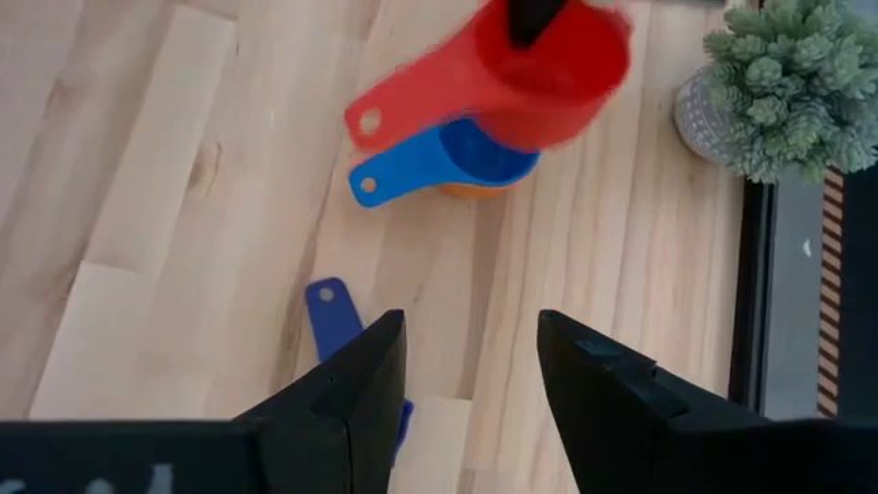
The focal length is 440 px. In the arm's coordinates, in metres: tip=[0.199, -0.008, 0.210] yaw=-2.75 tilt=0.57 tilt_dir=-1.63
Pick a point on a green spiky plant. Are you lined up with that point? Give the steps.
Green spiky plant: pixel (793, 67)
Going straight down, the gripper lands at: (365, 320)
Offset right in the image ~ 0.291 m
Offset up in the image ~ 0.180 m
Image right, in the arm's axes = (cos(yaw), sin(yaw)) = (cos(-2.75), sin(-2.75)) = (-0.924, -0.382)
Image up, in the arm's axes = (-sin(yaw), cos(yaw)) = (0.382, -0.924)
Move = offset right * image right + offset up * image up = 0.291 * (-0.924, -0.382) + 0.180 * (0.382, -0.924) = (-0.200, -0.277) m
New position = tip + move = (0.199, -0.008) + (-0.200, -0.277) = (-0.001, -0.285) m
Length of the move = sqrt((-0.200)**2 + (-0.277)**2) = 0.342 m
Lined up (within 0.02 m)? 0.342 >= 0.02, so no
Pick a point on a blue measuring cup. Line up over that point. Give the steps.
Blue measuring cup: pixel (449, 155)
Going straight down, the gripper lands at: (365, 320)
Offset right in the image ~ 0.045 m
Offset up in the image ~ 0.107 m
Image right, in the arm's axes = (cos(yaw), sin(yaw)) = (cos(-2.75), sin(-2.75)) = (-0.924, -0.382)
Image up, in the arm's axes = (-sin(yaw), cos(yaw)) = (0.382, -0.924)
Move = offset right * image right + offset up * image up = 0.045 * (-0.924, -0.382) + 0.107 * (0.382, -0.924) = (-0.001, -0.116) m
New position = tip + move = (0.199, -0.008) + (-0.001, -0.116) = (0.198, -0.124) m
Length of the move = sqrt((-0.001)**2 + (-0.116)**2) = 0.116 m
Lined up already (within 0.02 m)? 0.116 >= 0.02, so no
